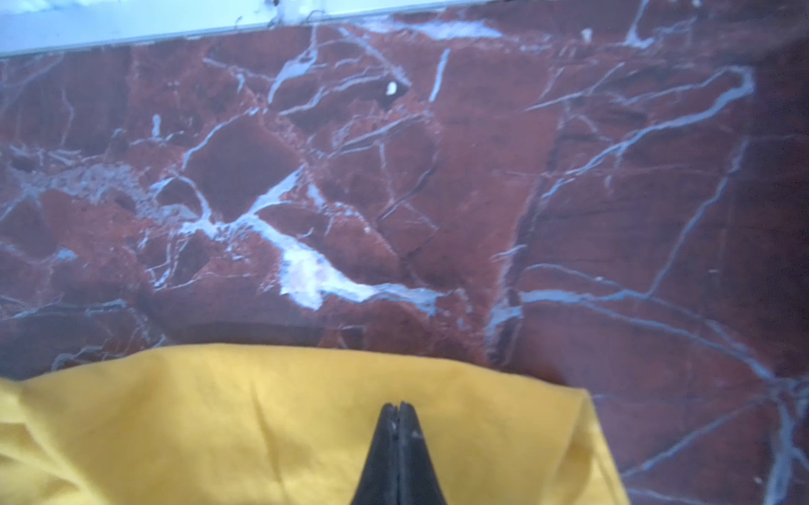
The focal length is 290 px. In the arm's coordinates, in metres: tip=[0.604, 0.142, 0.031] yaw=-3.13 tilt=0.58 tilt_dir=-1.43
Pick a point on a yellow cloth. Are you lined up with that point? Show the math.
Yellow cloth: at (234, 425)
Where the gripper would land: (394, 398)
Offset right in the picture ≈ -0.059 m
Offset up in the picture ≈ -0.007 m
Picture right, in the arm's axes = (cos(yaw), sin(yaw)) = (cos(-3.13), sin(-3.13)) = (-1.000, -0.012)
Picture up, in the arm's axes = (-sin(yaw), cos(yaw)) = (0.012, -1.000)
Move = offset right * picture right + offset up * picture up = -0.059 * (-1.000, -0.012) + (-0.007) * (0.012, -1.000) = (0.059, 0.008) m
Target = tip + move = (0.604, 0.142) + (0.059, 0.008) = (0.663, 0.150) m
Length of the move = sqrt(0.059^2 + 0.008^2) = 0.060 m
Lined up (within 0.02 m)? 0.060 >= 0.02, so no
